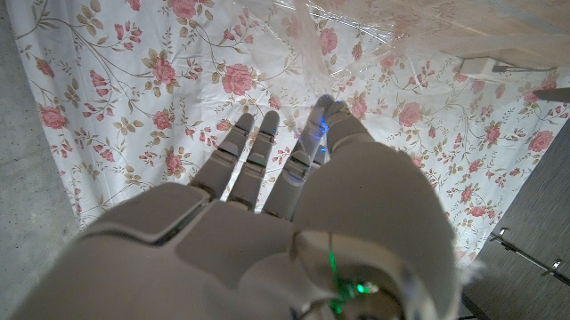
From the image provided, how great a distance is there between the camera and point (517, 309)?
1447 mm

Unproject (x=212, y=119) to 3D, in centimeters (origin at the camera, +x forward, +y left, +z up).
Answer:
(59.8, 23.0, 13.3)

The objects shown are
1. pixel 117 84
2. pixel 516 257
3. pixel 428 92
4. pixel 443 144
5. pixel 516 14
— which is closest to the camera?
pixel 516 14

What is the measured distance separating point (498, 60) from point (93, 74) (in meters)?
1.14

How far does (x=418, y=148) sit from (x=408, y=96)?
19.4 cm

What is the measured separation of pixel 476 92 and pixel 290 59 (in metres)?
0.70

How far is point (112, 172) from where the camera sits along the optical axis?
61.2 centimetres

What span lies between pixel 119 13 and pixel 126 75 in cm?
12.7

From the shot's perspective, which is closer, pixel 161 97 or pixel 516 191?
pixel 161 97

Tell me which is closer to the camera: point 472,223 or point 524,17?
point 524,17

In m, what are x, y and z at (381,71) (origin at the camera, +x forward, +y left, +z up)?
(0.632, -0.297, 0.282)

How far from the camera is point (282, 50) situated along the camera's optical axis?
563 mm

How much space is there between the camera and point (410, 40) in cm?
59.0

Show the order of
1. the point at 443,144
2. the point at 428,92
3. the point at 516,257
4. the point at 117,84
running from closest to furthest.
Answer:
the point at 117,84
the point at 428,92
the point at 443,144
the point at 516,257

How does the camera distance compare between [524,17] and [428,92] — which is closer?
[524,17]

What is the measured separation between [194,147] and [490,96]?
3.506ft

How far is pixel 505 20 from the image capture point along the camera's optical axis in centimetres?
38.1

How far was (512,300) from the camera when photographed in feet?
4.83

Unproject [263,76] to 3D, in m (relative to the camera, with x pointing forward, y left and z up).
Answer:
(0.580, 0.075, 0.247)

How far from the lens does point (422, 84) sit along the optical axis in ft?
2.22

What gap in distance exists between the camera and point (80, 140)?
0.57 meters

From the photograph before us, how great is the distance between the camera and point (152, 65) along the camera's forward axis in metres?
0.53

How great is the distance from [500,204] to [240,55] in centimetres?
124.0
